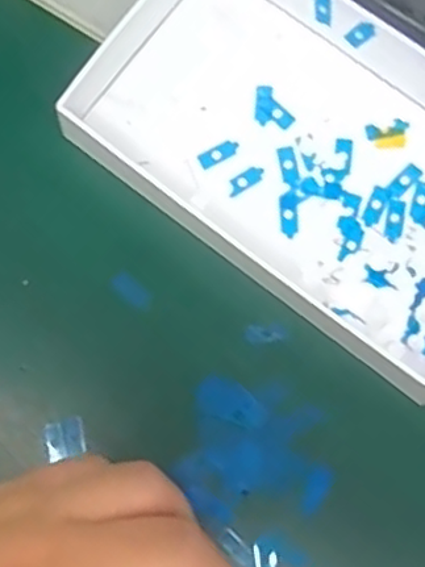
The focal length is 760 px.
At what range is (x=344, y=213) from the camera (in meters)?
0.306

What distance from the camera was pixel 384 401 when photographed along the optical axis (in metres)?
0.289

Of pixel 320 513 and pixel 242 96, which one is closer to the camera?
pixel 320 513

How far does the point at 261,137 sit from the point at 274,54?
0.113 feet

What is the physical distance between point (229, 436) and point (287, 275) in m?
0.065

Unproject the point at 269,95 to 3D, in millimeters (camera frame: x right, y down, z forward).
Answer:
(21, -73, 314)

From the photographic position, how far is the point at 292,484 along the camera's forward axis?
0.283 m

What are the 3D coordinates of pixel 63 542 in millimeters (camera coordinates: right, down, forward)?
(-42, 74, 208)

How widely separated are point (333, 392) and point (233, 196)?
84 millimetres

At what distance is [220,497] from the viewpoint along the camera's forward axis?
279 millimetres

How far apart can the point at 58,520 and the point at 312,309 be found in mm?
128

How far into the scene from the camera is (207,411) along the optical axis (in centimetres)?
28.3

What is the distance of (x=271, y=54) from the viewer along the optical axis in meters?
0.317

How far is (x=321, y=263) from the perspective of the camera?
0.301 meters

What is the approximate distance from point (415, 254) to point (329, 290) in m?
0.035

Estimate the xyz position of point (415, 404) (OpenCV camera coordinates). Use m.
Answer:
(0.073, 0.045, 0.290)

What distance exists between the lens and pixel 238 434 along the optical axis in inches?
11.19

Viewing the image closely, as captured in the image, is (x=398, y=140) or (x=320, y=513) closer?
(x=320, y=513)

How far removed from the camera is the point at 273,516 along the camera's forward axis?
0.280 m

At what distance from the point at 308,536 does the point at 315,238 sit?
11.2 cm

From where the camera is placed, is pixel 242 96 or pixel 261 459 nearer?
pixel 261 459
